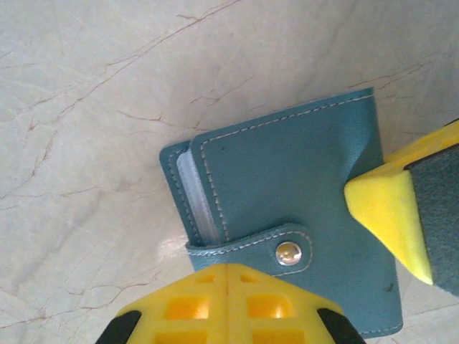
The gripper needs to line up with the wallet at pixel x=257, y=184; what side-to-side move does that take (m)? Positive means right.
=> +0.011
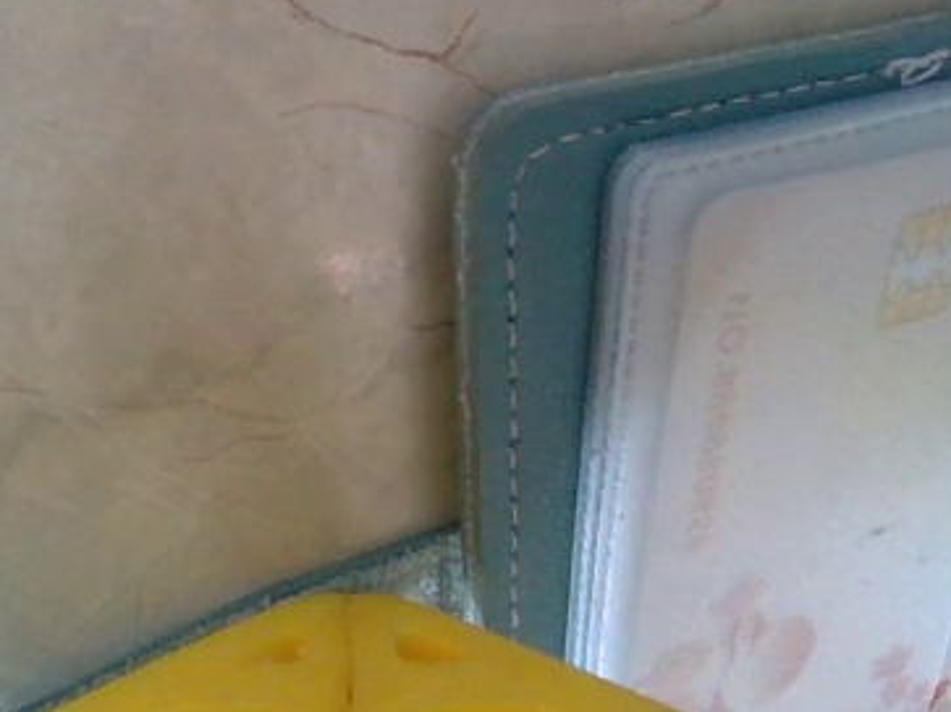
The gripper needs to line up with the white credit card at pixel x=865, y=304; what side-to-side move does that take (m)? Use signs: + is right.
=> +0.046
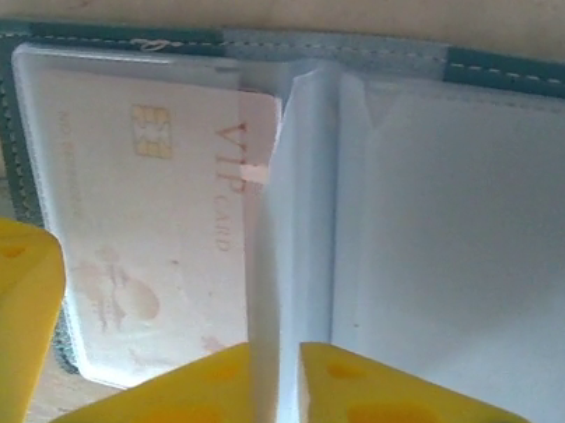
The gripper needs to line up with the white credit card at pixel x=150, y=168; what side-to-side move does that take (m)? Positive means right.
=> -0.028
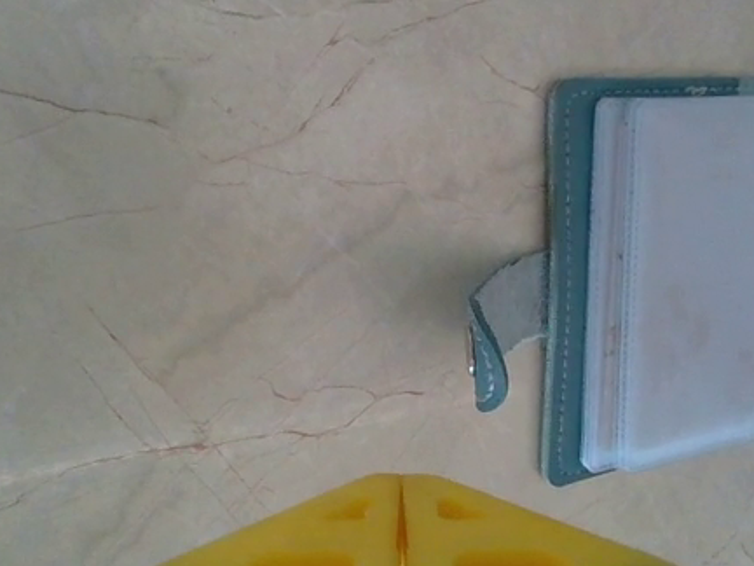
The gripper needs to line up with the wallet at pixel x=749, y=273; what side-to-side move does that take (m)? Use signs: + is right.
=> +0.094
